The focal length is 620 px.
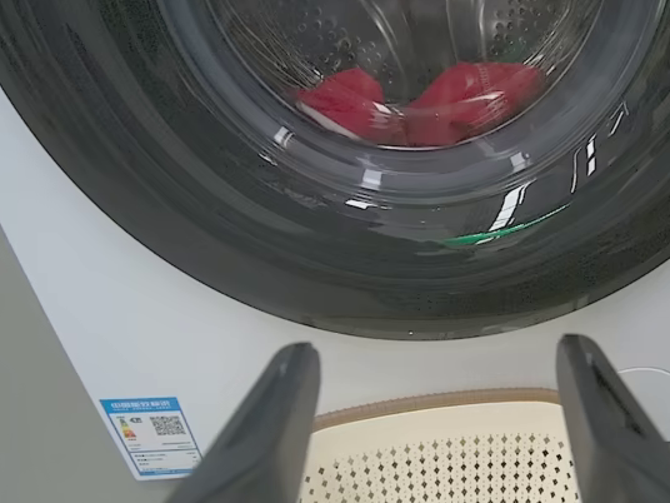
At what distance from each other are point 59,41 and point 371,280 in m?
0.221

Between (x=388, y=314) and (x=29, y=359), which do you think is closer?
(x=388, y=314)

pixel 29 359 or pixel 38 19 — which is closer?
pixel 38 19

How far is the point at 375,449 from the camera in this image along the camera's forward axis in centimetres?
50.4

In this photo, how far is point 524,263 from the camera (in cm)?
38.4

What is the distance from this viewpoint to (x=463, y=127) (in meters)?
0.455

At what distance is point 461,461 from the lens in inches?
19.98

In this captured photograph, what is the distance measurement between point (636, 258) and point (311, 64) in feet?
0.866

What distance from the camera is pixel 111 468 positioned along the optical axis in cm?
64.6

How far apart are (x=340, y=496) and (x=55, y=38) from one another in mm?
393

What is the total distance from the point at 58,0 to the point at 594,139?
1.028ft

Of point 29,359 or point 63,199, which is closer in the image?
point 63,199

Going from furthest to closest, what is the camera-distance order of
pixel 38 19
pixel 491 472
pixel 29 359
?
pixel 29 359, pixel 491 472, pixel 38 19

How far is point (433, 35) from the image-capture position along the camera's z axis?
1.420 ft

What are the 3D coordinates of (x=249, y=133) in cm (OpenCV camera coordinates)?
(-5.2, -7.4, 40.5)

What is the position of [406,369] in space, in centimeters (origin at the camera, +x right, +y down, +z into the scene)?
(6.0, 9.9, 50.2)

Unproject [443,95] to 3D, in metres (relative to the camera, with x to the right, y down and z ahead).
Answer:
(0.082, -0.118, 0.457)

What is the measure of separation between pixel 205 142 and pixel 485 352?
0.875 ft

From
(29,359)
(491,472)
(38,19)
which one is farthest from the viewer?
(29,359)

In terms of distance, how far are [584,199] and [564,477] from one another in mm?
254

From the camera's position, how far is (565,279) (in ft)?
1.259

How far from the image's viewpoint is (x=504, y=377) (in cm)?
50.2

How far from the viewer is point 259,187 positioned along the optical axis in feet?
1.308
